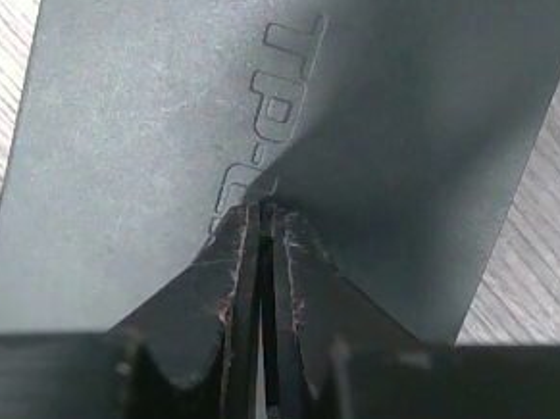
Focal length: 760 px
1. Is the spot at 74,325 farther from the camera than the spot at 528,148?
yes
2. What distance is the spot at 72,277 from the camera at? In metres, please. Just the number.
0.161
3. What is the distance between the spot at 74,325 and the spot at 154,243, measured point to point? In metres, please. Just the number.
0.027
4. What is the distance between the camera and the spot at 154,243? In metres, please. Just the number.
0.157
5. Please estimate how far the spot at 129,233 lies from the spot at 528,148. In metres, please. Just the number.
0.081
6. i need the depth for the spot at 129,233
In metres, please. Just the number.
0.157
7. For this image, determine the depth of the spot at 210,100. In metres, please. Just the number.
0.144
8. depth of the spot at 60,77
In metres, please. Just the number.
0.145
